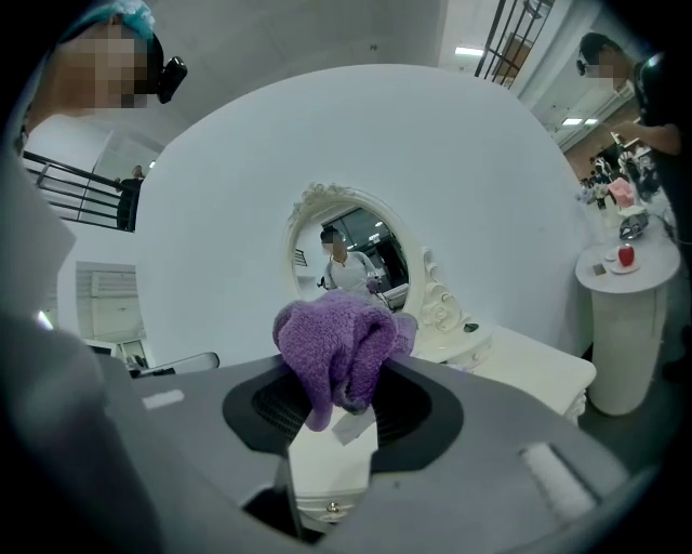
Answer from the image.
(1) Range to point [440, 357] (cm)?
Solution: 45.0 cm
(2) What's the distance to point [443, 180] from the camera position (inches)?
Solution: 22.4 in
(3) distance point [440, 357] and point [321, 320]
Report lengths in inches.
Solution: 21.6 in
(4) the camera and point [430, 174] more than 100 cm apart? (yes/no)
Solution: no
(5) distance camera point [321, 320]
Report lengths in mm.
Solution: 81 mm
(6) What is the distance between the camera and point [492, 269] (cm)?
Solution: 51.8 cm
